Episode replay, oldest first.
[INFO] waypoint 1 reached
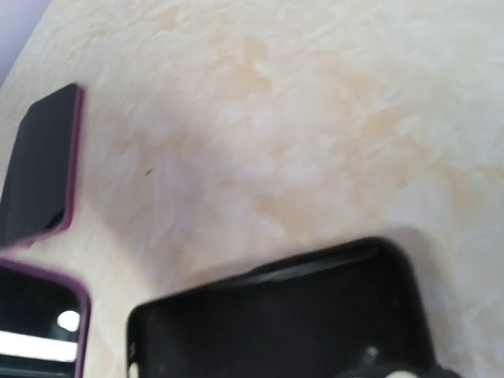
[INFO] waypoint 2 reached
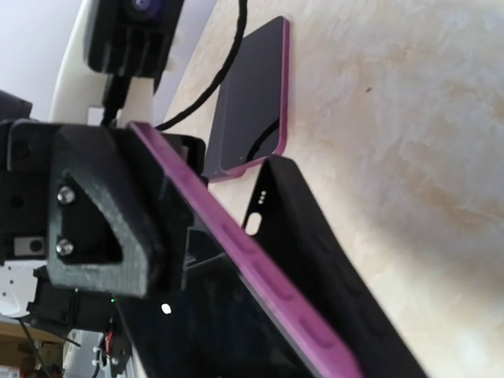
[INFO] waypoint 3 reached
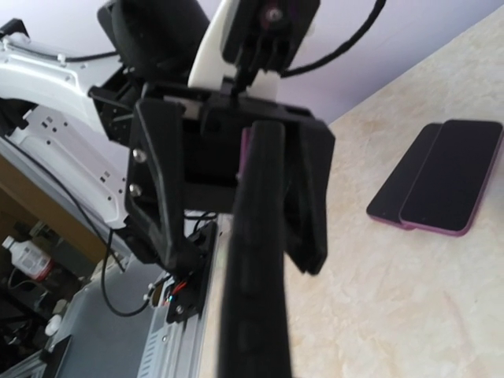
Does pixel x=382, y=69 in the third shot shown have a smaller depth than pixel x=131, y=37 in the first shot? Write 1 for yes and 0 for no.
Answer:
0
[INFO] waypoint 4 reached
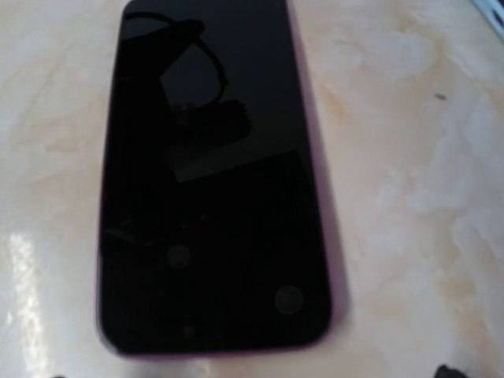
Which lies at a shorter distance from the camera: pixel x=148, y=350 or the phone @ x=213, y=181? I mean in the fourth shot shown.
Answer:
Pixel x=148, y=350.
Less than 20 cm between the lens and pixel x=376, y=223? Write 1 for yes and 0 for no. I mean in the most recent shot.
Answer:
1
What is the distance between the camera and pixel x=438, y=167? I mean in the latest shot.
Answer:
Roughly 13.8 cm.
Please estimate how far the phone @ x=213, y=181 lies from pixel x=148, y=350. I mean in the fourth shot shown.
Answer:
Roughly 5.5 cm.
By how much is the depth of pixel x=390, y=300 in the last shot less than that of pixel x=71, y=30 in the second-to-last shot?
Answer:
52.0 cm.
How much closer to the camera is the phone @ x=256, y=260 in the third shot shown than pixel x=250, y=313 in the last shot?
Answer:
3.8 cm.
